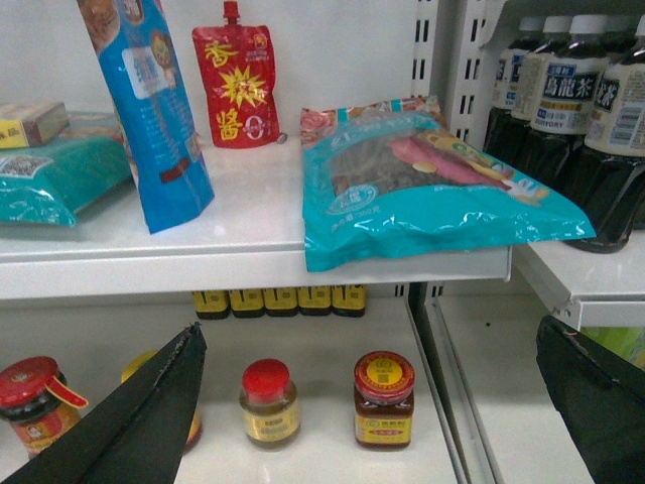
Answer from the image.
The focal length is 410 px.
Q: Sideways adjustment for the teal snack bag @ column 128, row 32?
A: Left 153 millimeters.
Q: Compute the distance from the fingertips to the white shelf lip @ column 245, row 242.
A: 238 millimeters.
Q: The teal snack bag @ column 128, row 32 — how far ahead of the fingertips along the approach axis?
A: 258 millimeters.
Q: From what the wrist cam shows, up or down to be dead-on the teal snack bag @ column 128, row 32?
A: Up.
